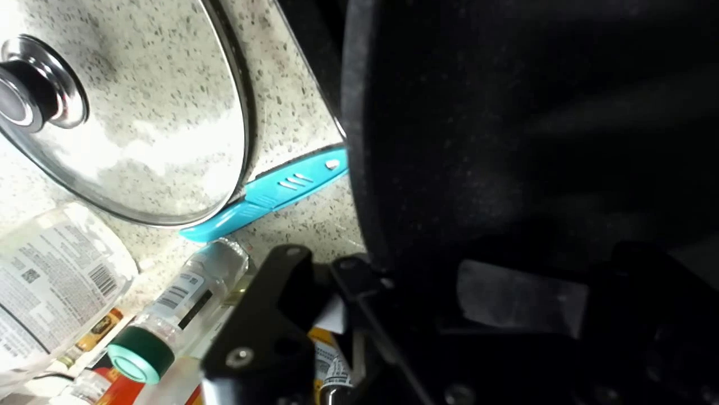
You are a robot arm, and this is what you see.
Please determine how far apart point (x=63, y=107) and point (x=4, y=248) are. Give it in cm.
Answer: 16.2 centimetres.
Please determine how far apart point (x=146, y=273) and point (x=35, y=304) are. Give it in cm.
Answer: 9.9 centimetres.
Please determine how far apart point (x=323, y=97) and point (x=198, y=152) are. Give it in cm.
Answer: 16.1 centimetres.
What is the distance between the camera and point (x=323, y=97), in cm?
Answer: 17.5 centimetres.
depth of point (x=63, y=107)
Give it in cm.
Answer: 26.0 centimetres.
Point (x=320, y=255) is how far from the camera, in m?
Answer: 0.321 metres.
